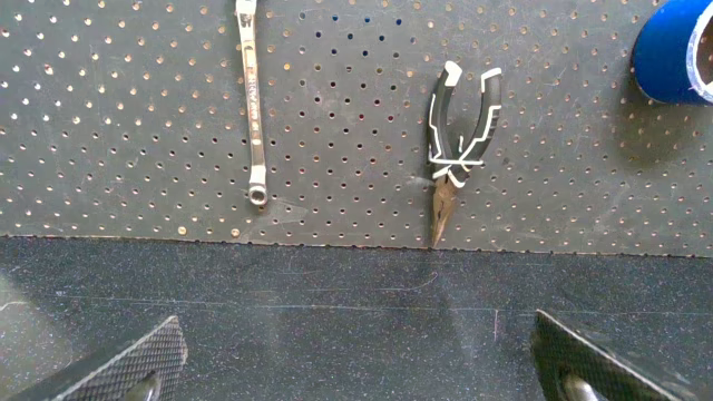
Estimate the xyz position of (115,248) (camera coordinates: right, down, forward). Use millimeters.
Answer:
(-224, 46, 344)

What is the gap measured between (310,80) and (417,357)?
0.766 feet

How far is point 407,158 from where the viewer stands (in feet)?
1.090

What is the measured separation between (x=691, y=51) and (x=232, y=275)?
0.396m

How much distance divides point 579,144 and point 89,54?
431 mm

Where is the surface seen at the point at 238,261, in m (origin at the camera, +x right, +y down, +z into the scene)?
(-0.103, 0.056, 0.339)

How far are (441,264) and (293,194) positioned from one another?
158mm

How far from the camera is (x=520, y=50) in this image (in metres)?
0.299

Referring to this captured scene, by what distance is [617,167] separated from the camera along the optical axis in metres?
0.340

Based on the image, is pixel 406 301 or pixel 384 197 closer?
pixel 406 301

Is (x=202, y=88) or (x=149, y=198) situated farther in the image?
(x=149, y=198)

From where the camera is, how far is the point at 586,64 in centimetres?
30.5

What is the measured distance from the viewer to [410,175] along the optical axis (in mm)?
339

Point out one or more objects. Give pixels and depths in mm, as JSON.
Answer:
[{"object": "pegboard", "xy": [111, 167], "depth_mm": 328}, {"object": "wrench", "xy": [255, 100], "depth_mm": 298}]

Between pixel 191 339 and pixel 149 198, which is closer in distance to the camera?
pixel 191 339

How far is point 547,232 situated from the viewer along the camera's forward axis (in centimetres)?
36.5

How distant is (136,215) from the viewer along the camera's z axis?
34.7cm

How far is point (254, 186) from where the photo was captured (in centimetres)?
32.3
